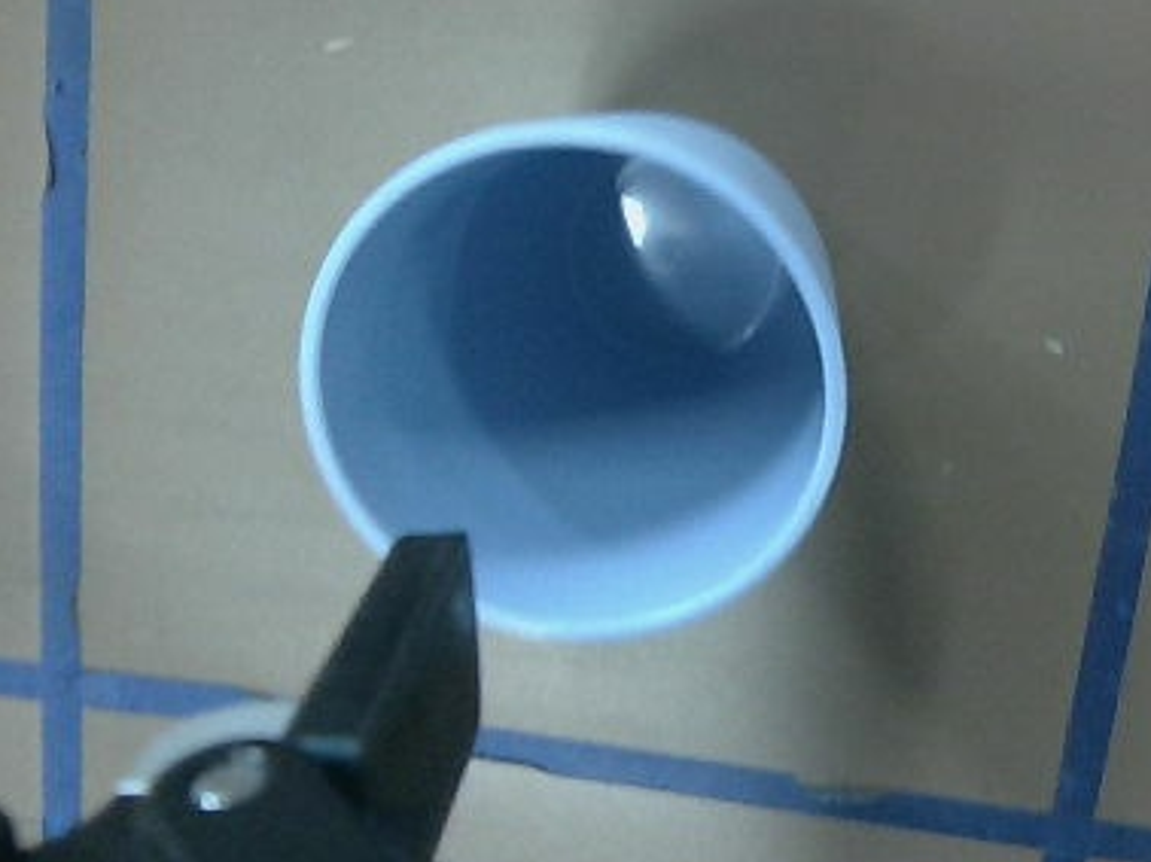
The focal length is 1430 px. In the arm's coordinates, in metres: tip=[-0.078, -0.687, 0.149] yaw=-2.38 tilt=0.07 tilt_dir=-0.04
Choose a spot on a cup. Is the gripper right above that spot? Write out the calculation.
Cup: at (573, 330)
Spot straight below the gripper: (898, 301)
Error right in the image ≈ -0.068 m
Error up in the image ≈ -0.003 m
Image right, in the arm's axes = (cos(yaw), sin(yaw)) = (cos(-2.38), sin(-2.38)) = (-0.724, -0.690)
Image up, in the arm's axes = (-sin(yaw), cos(yaw)) = (0.690, -0.724)
Move = error right · image right + error up · image up = -0.068 · (-0.724, -0.690) + (-0.003) · (0.690, -0.724) = (0.047, 0.049) m
Goal = tip + move = (-0.078, -0.687) + (0.047, 0.049) = (-0.031, -0.638) m
Length of the move = √(0.047² + 0.049²) = 0.068 m
Lined up (within 0.02 m)? 0.068 ≥ 0.02, so no
